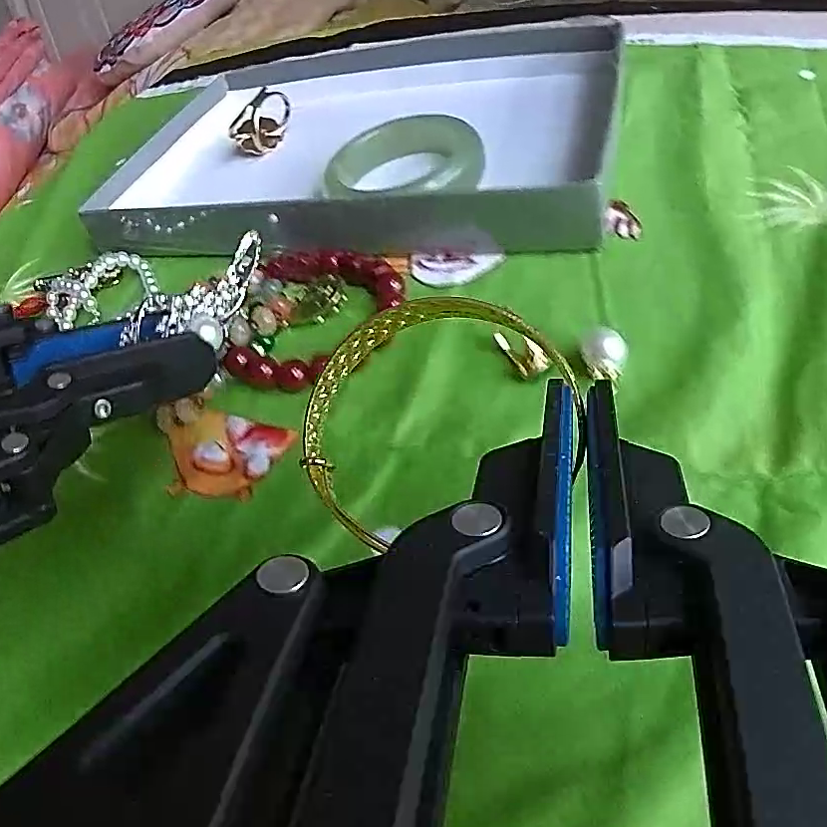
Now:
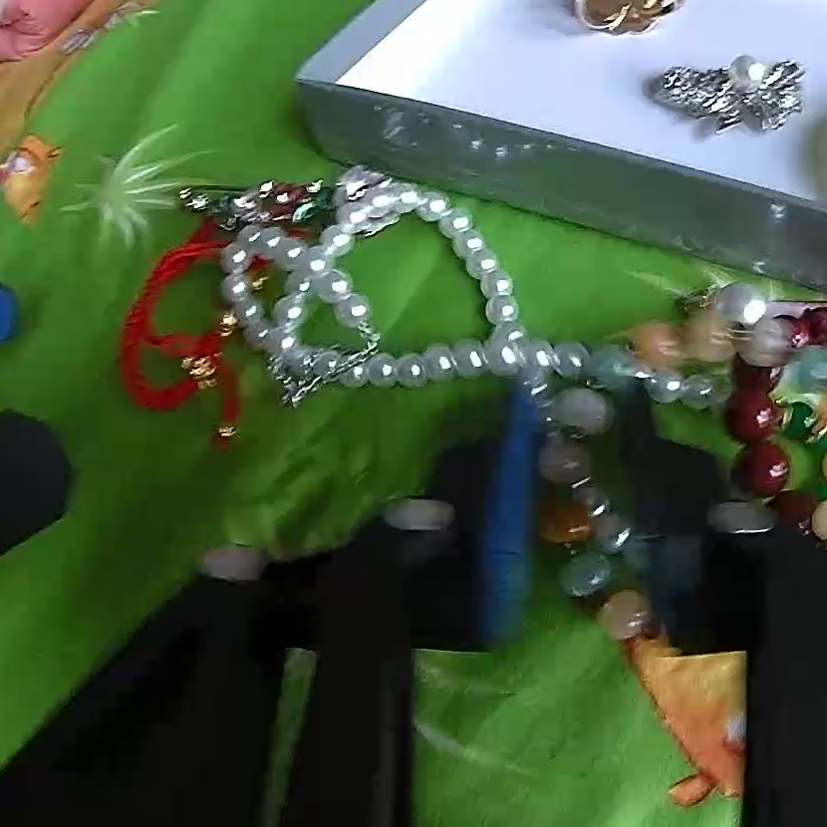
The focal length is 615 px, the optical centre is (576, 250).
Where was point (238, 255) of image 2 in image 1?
[52, 297]
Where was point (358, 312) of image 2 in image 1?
[90, 304]
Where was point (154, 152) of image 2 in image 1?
[25, 274]
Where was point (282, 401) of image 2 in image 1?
hidden
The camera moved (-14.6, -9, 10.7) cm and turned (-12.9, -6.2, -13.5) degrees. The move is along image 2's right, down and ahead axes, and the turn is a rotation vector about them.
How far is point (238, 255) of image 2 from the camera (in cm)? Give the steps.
Match in image 1: (52, 297)
Lens distortion: too large to triangulate
Estimated depth ~ 13.7 cm
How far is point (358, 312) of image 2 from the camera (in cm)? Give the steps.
Match in image 1: (90, 304)
Lens distortion: too large to triangulate
Estimated depth ~ 12.8 cm
